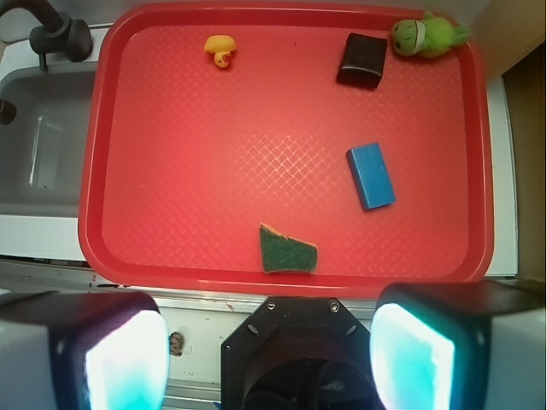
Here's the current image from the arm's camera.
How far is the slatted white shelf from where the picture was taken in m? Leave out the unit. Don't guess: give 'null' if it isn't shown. null
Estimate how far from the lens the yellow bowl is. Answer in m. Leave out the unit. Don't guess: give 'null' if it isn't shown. null
